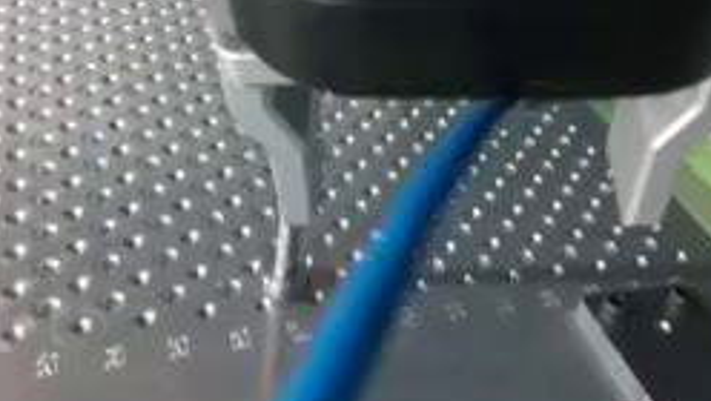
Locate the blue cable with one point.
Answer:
(382, 282)

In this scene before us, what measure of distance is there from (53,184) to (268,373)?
127mm

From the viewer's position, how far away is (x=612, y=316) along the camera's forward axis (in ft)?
1.054

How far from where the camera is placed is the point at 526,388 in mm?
296

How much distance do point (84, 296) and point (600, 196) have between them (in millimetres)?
227

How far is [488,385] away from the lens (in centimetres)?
29.5

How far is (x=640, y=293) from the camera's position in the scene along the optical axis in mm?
335

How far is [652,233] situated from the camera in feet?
1.236

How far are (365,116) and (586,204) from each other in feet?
0.375

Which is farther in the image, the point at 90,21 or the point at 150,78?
the point at 90,21

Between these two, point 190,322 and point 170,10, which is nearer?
point 190,322

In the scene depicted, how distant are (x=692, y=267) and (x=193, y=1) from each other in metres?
0.309

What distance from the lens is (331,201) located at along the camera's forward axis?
1.196ft

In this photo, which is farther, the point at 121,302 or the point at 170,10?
the point at 170,10

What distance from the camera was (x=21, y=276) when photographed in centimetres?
30.9

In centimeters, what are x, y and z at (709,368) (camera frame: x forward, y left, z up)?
(30.9, -12.7, -6.0)

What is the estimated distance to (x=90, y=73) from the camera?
0.424m

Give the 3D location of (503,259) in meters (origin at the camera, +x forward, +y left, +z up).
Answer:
(0.349, -0.060, -0.024)
